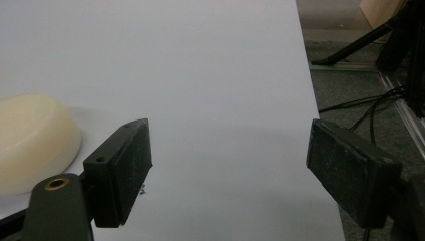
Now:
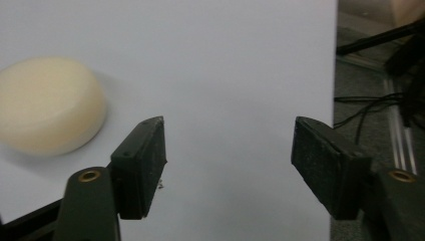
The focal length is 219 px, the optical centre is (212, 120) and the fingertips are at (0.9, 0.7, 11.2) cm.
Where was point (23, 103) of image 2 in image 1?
out of view
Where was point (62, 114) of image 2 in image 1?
[24, 142]
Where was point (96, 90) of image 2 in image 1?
[65, 117]
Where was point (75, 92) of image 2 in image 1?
[40, 120]
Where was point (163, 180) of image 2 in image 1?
[146, 185]
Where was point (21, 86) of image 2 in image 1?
out of view
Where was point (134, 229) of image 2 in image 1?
[112, 238]
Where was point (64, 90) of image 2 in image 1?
[28, 120]
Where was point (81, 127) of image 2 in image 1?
[48, 153]
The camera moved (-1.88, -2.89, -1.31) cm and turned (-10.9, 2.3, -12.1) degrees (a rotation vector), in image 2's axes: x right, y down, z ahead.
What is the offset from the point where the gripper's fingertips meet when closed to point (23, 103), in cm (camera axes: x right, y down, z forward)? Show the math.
Match in image 1: out of view, so can't triangulate
Depth by eye ~ 12.4 cm
Right of the camera = (x - centre x) * depth / focal length = (23 - 212) * 12.4 / 219 = -10.7 cm
Down from the camera = (y - centre y) * depth / focal length = (103 - 120) * 12.4 / 219 = -1.0 cm
Offset = (right, down, depth) - fingertips = (-10.7, -1.0, 12.4) - (0.9, 0.7, 11.2) = (-11.6, -1.7, 1.2) cm
Would the fingertips close on that exact spot? no
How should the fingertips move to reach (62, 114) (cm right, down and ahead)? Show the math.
Match in image 1: (24, 142)
Lens distortion: small
With the camera's turn undone = (24, 142) rotated by (10.9, -2.3, 12.1) degrees = (9, 57)
Shift in y = 57 - 114 = -57 px
Pixels from centre = 57 - 120 = -63 px
Depth = (focal length * move down - pixels from centre * move ahead) / shift = (219 * (-2.89) - (-63) * (-1.31)) / (-57) = (-632.91 - 82.53) / (-57) = -715.44 / (-57) = 12.6 cm
Right of the camera = (x - centre x) * depth / focal length = (62 - 212) * 12.6 / 219 = -8.6 cm
Down from the camera = (y - centre y) * depth / focal length = (114 - 120) * 12.6 / 219 = -0.3 cm
Offset = (right, down, depth) - fingertips = (-8.6, -0.3, 12.6) - (0.9, 0.7, 11.2) = (-9.5, -1.0, 1.4) cm
Would the fingertips close on that exact spot? no
